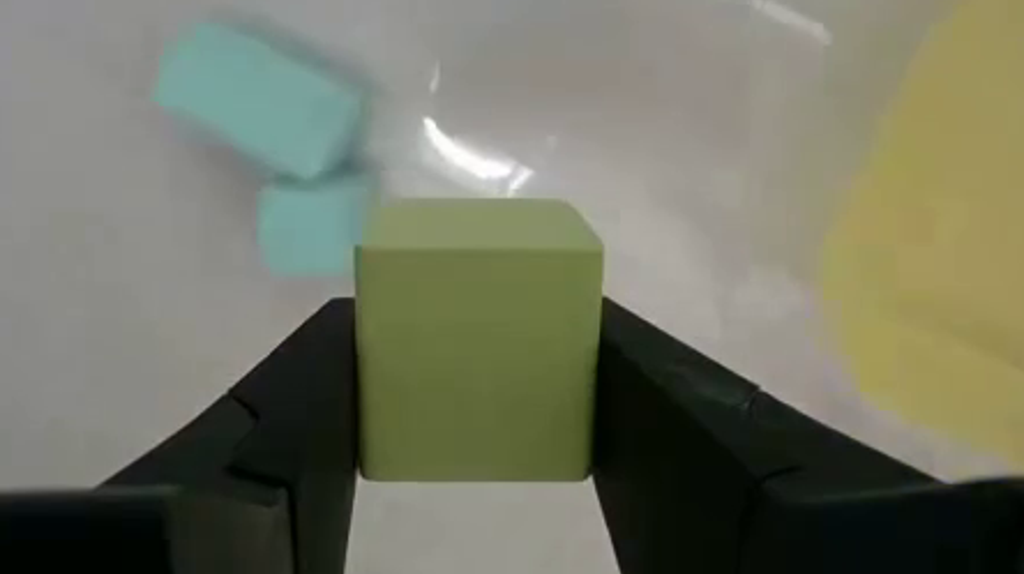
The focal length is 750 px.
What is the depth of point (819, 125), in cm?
23.4
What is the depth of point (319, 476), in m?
0.071
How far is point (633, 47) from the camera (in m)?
0.241
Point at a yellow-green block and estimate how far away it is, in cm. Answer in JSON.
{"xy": [480, 337], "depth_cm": 8.9}
